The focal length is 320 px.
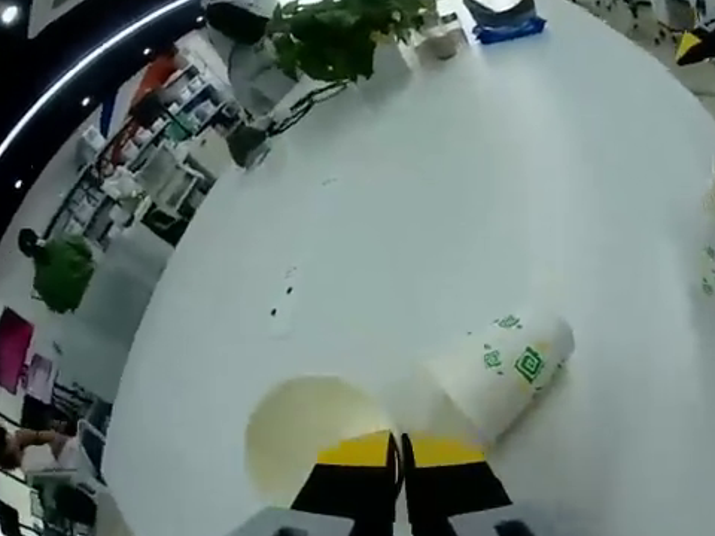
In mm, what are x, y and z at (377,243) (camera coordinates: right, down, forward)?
(22, -28, 355)

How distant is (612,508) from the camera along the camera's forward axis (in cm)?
10.4

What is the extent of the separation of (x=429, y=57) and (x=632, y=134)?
53.0cm

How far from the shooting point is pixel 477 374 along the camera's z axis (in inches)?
6.07

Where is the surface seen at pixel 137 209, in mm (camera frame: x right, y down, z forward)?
(-2158, -588, 2490)

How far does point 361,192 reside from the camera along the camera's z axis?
431 mm

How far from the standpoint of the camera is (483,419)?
0.147 m

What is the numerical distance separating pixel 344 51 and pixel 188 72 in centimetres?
579.7

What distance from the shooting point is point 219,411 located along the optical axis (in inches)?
13.74

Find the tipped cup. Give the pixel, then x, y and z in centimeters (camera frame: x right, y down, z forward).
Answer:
[505, 369], at (8.0, 5.6, 15.2)

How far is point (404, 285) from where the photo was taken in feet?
0.992

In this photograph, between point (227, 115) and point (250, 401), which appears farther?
point (227, 115)

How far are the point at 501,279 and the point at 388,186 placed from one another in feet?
0.697

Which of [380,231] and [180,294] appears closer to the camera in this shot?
[380,231]

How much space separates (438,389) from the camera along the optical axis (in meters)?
0.155

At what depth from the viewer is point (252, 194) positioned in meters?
0.669

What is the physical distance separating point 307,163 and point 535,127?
0.423 meters

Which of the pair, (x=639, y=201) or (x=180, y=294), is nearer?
(x=639, y=201)
